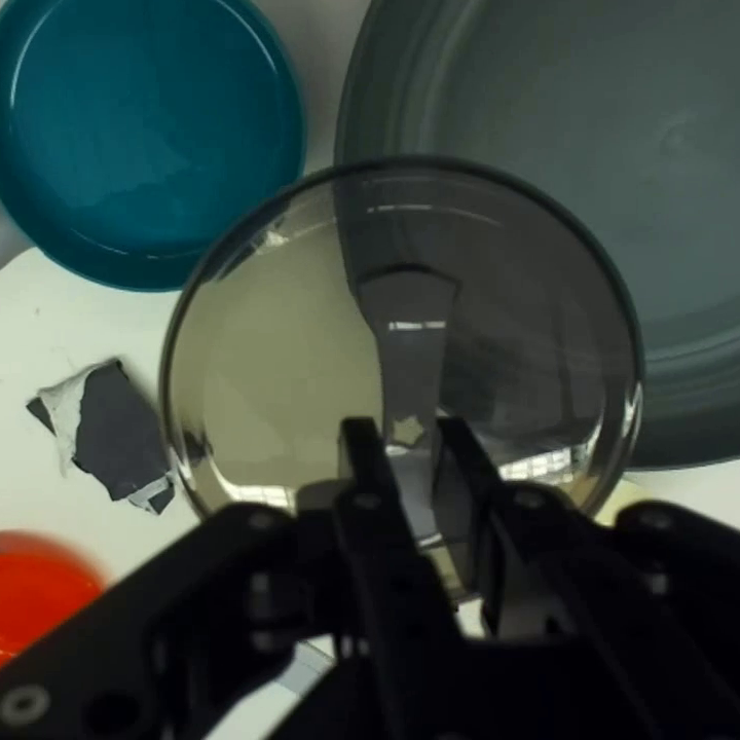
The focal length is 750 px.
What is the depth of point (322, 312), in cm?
17.5
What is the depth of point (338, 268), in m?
0.173
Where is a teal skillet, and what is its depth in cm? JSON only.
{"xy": [141, 135], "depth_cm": 28.1}
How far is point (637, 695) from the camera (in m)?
0.076
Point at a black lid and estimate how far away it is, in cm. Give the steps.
Position in the image: (329, 339)
Edge pixels: (189, 287), (633, 440)
Size in the image = sqrt((633 - 189)**2 + (440 - 287)**2) = 470 px
Actual size ~ 11.1 cm
Depth = focal length * actual size / size in the image = 750 * 11.1 / 470 = 17.7 cm
